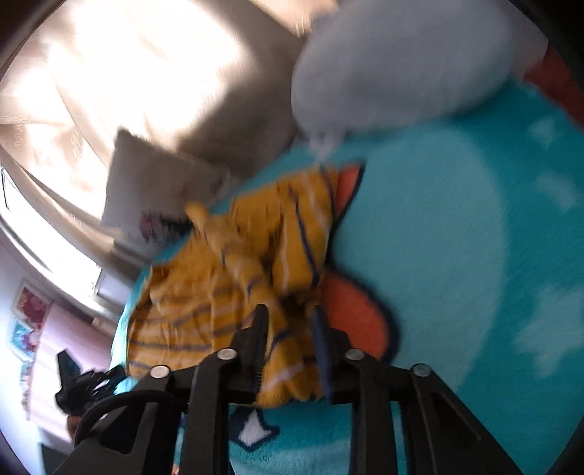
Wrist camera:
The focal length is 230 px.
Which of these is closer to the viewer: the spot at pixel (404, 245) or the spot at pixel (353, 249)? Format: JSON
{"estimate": "spot at pixel (404, 245)"}
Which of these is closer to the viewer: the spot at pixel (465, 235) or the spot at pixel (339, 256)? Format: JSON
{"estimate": "spot at pixel (465, 235)"}
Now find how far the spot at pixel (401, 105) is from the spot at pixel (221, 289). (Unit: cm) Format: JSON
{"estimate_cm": 26.0}
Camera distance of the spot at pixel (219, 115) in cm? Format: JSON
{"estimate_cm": 37.3}
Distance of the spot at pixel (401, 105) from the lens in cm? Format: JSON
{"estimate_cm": 17.1}
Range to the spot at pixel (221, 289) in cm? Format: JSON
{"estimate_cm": 21.3}
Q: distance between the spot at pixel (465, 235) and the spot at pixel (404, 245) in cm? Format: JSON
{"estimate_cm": 5.1}
